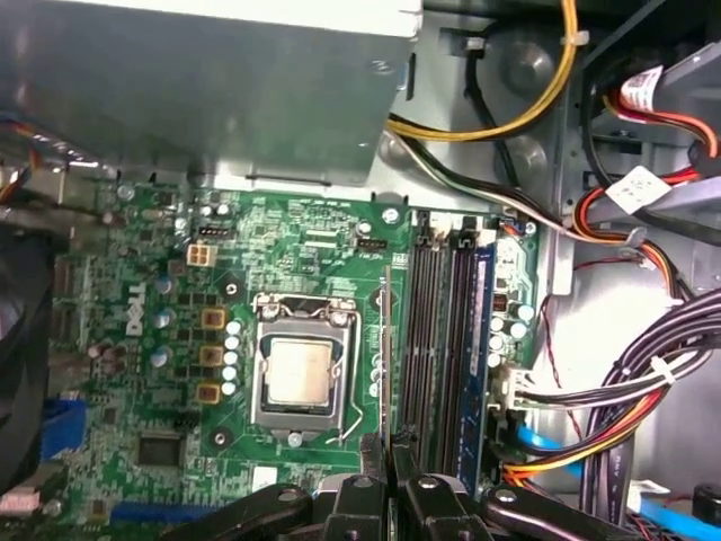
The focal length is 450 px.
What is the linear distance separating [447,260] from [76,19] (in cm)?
17.4

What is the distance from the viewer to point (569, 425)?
24.1 centimetres

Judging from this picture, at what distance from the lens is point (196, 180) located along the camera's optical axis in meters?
0.230

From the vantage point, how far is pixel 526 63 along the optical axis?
243mm

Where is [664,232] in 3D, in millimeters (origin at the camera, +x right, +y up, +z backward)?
(162, 23, -234)

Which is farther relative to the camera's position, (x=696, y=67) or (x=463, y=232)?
(x=463, y=232)

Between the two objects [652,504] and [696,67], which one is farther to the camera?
[652,504]

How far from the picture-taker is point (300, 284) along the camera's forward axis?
225 mm

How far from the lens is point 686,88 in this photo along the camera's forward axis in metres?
0.175

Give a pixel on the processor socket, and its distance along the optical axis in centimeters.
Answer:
(299, 373), 21.9 centimeters

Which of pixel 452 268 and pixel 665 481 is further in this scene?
pixel 665 481

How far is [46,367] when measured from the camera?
0.556 feet

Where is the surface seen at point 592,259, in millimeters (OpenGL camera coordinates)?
(130, 9, -247)

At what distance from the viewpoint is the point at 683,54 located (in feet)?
0.544

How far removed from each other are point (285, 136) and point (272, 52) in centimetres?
6.2

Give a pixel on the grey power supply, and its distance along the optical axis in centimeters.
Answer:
[227, 79], 11.3 centimeters

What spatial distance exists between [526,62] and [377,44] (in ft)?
0.626

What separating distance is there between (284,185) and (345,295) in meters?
0.065

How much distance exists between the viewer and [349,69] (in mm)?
101
